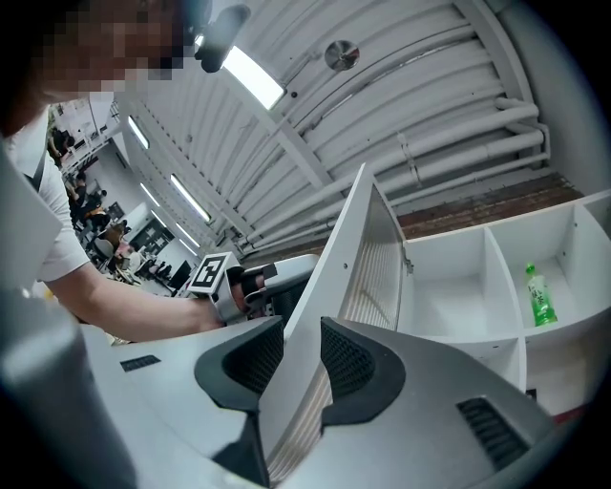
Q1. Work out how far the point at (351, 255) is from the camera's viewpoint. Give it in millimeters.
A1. 167 millimeters

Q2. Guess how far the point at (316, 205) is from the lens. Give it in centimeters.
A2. 144.7 centimeters

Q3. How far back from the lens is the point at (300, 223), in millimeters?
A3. 1547 millimeters

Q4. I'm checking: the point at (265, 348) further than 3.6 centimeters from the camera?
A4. yep

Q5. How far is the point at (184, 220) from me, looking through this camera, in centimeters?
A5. 399.4 centimeters

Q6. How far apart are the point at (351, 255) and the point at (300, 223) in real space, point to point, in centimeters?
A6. 140.3 centimeters

